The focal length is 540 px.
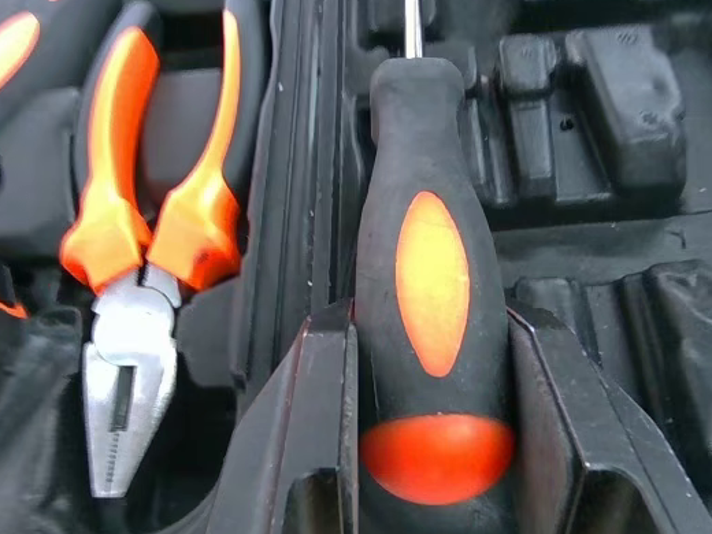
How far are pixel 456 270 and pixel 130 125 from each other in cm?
11.2

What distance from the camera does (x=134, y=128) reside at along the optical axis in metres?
0.153

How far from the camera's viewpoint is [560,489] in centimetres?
6.0

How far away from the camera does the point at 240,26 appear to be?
154 mm

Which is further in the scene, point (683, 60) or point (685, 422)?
point (683, 60)

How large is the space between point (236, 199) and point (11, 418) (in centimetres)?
6.6

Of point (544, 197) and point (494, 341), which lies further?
point (544, 197)

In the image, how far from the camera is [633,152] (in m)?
0.123

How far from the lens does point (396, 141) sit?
0.099 meters

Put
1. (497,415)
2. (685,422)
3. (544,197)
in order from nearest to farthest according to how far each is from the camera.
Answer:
(497,415) < (685,422) < (544,197)

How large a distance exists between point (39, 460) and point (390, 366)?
7.8 centimetres

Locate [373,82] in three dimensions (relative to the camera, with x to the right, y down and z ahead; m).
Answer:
(0.004, -0.037, 0.111)

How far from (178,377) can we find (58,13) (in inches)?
5.10

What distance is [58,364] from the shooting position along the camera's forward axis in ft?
0.389

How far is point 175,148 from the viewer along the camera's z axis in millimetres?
147

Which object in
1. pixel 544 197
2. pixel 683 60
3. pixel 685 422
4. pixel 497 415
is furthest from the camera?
pixel 683 60

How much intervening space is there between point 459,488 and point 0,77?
168mm

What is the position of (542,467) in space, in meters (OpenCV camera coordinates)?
(0.023, 0.025, 0.065)

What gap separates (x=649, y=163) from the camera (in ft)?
0.399

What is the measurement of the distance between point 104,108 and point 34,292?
5.2cm

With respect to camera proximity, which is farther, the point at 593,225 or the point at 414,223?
the point at 593,225

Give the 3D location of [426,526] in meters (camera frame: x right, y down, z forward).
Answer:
(0.011, 0.039, 0.079)

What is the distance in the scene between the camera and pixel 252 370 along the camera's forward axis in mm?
105
